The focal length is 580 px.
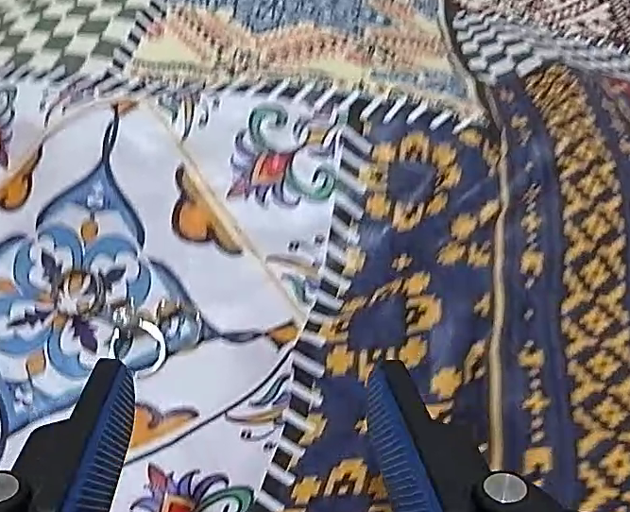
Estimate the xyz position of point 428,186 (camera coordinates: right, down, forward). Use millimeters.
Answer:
(44, -27, 224)

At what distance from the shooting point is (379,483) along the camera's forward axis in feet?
0.47

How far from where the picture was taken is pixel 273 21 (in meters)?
0.30

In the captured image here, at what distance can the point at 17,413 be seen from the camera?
183 millimetres

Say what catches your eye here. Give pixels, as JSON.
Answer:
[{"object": "silver rings", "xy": [141, 334]}]

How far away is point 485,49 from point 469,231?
18.9 centimetres

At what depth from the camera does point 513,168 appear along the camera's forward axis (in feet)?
0.70

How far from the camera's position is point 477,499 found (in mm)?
76

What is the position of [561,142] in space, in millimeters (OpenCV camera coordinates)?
(99, -44, 215)

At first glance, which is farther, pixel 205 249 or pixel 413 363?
pixel 205 249

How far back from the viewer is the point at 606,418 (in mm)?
142

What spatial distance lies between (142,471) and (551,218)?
0.16 meters

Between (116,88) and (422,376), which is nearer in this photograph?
(422,376)

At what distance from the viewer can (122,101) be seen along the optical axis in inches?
9.49

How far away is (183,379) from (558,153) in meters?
0.16

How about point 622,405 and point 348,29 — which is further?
point 348,29

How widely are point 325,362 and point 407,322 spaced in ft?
0.10

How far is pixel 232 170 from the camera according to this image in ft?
0.76
